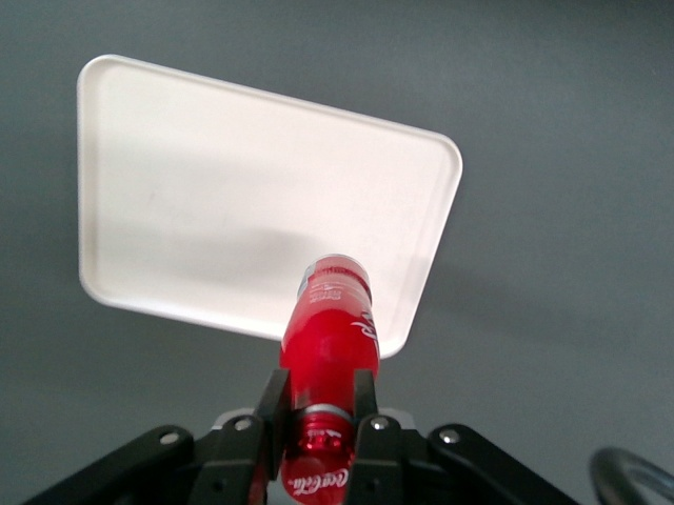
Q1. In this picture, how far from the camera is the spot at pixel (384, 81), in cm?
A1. 37.8 cm

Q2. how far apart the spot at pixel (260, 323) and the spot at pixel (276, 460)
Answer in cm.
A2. 35.5 cm

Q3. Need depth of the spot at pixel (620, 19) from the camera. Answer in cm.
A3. 36.1 cm

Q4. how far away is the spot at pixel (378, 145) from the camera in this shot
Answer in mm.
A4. 399 mm

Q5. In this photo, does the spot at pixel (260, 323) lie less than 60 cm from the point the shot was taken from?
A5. yes

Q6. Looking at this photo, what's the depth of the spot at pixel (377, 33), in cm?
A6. 36.3 cm

